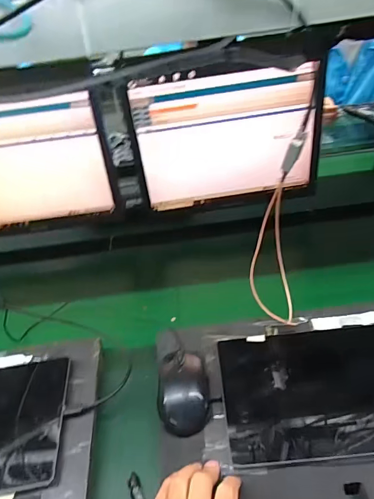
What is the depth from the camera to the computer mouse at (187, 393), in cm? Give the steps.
Edges: (182, 350), (182, 437)
Actual size across the line of sight ≈ 10.8 cm
Apparent size = 437 − 350 = 87 px
Focal length ≈ 380 px
Distance = focal length × actual size ÷ apparent size = 380 × 10.8 ÷ 87 = 47.2 cm
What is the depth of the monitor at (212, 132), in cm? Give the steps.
Edges: (134, 129), (314, 129)
Actual size across the line of sight ≈ 35.5 cm
Apparent size = 314 − 134 = 180 px
Distance = focal length × actual size ÷ apparent size = 380 × 35.5 ÷ 180 = 74.9 cm
